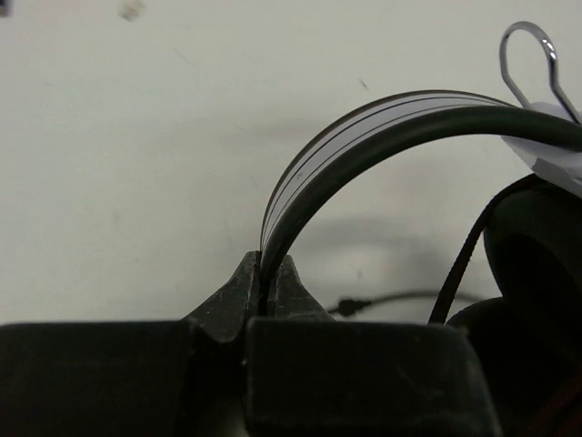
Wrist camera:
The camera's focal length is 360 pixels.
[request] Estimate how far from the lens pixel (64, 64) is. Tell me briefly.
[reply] Roughly 38.7 centimetres from the viewpoint.
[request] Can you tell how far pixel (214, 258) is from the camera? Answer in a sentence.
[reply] The camera is 33.1 centimetres from pixel (214, 258).
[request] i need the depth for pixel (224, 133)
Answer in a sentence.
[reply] That's 34.8 centimetres.
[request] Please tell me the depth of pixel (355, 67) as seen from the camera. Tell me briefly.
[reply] Around 34.0 centimetres.
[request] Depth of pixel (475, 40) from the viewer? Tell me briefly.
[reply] 32.7 centimetres from the camera.
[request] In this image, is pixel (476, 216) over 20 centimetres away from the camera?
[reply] yes
